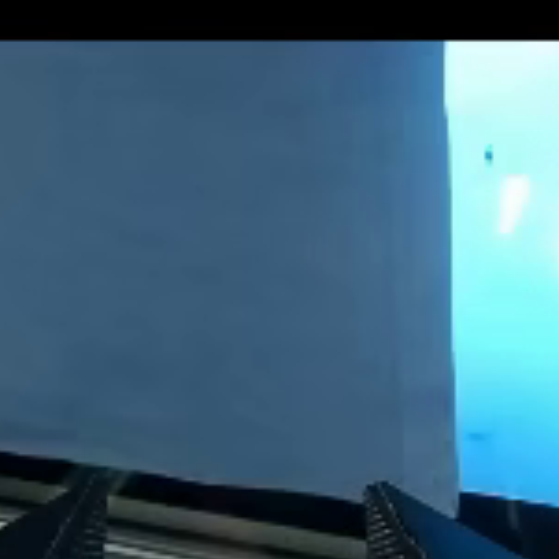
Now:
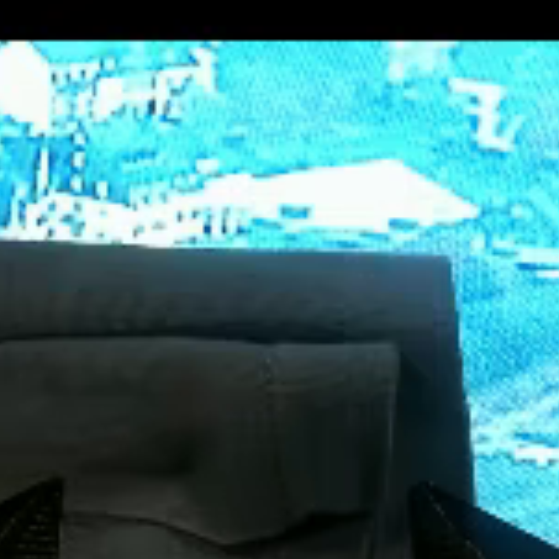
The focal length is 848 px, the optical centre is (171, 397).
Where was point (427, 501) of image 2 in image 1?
on the gripper
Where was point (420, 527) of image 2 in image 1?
on the gripper
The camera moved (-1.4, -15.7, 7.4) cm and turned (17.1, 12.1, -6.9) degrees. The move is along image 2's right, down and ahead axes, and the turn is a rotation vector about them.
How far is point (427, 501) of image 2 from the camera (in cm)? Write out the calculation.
Match in image 1: it moves with the camera, so can't triangulate
Estimated depth ~ 15.2 cm
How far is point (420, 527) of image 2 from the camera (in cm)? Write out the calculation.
Match in image 1: it moves with the camera, so can't triangulate
Estimated depth ~ 15.4 cm
